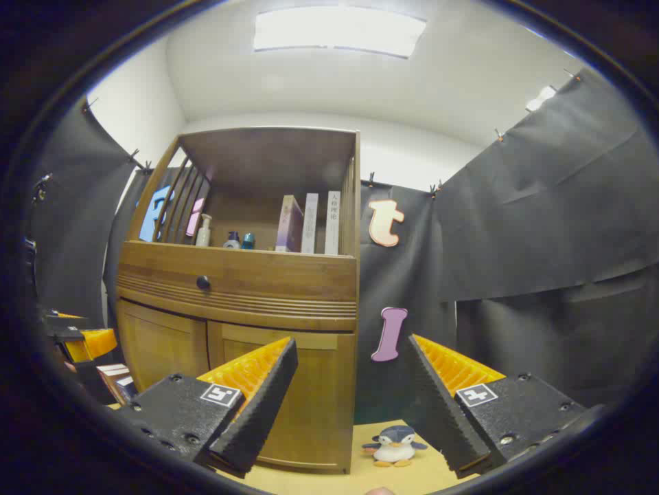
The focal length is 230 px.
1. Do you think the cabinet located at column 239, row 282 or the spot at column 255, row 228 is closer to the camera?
The cabinet located at column 239, row 282
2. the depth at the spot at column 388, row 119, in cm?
About 202.4 centimetres
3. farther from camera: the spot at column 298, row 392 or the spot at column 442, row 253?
The spot at column 442, row 253
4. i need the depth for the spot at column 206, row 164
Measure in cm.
About 64.1 centimetres
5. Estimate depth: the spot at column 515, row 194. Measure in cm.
About 55.7 centimetres
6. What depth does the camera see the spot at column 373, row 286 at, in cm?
About 85.2 centimetres
